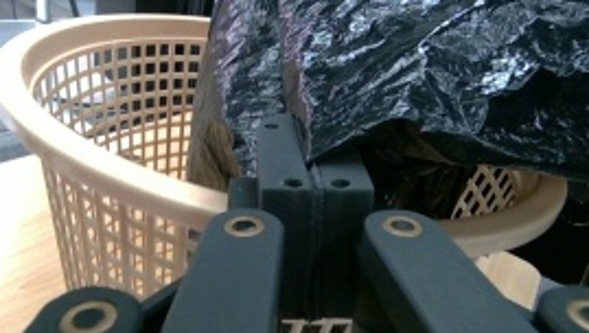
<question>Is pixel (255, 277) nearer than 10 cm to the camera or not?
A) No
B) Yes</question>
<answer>B</answer>
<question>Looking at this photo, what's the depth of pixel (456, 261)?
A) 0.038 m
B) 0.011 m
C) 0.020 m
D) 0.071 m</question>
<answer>D</answer>
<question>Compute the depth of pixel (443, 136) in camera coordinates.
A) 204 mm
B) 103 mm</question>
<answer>B</answer>
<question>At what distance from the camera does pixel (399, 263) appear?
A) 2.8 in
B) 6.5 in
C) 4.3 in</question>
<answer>A</answer>
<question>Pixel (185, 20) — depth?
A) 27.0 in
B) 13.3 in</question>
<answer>B</answer>
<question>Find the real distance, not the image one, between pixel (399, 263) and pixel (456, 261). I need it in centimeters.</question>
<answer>0.8 cm</answer>
